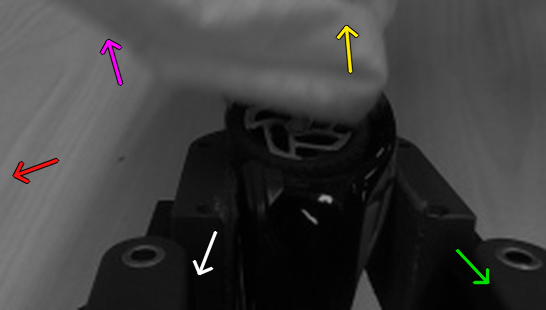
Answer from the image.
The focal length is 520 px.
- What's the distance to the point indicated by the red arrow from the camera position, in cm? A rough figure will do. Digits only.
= 16
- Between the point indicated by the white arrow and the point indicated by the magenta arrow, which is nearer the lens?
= point indicated by the white arrow
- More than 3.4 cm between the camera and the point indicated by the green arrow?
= yes
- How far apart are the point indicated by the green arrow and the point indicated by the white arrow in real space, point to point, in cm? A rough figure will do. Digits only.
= 4
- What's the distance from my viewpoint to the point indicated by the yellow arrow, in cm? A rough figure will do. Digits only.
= 7
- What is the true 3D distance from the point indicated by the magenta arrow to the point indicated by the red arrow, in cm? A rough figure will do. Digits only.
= 7
